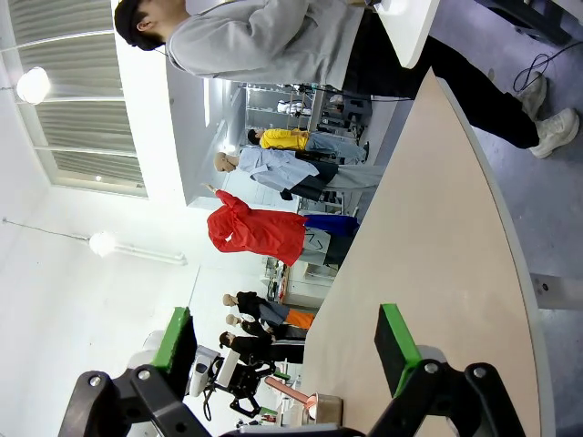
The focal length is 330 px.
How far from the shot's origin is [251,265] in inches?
190.68

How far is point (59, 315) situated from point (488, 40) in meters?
5.036

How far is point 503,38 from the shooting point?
4.158ft

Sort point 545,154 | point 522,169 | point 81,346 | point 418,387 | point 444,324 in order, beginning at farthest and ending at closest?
point 81,346
point 522,169
point 545,154
point 444,324
point 418,387

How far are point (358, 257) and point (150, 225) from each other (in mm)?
4376

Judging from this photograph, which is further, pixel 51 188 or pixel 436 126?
pixel 51 188

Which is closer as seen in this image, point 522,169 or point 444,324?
point 444,324

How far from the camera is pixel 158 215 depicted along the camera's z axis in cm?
457.7

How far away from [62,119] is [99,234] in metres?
1.661

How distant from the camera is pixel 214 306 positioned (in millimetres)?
4516

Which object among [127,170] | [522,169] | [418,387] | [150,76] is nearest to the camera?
[418,387]

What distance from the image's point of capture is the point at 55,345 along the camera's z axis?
3158mm

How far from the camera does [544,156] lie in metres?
1.029

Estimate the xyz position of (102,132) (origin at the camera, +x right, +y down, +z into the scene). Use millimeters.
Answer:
(-2389, -1157, 3571)

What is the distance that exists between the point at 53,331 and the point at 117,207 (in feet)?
6.747

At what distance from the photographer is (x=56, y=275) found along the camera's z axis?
142.90 inches

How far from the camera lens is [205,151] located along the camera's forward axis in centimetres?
437.1

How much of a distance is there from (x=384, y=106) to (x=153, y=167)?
2876mm

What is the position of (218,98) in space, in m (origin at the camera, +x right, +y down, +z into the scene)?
(-0.991, -1.678, 4.124)

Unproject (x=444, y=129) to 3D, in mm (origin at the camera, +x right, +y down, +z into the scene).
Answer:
(194, -120, 377)

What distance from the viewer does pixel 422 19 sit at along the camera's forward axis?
1.674 feet

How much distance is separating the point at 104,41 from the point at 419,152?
11.455 feet
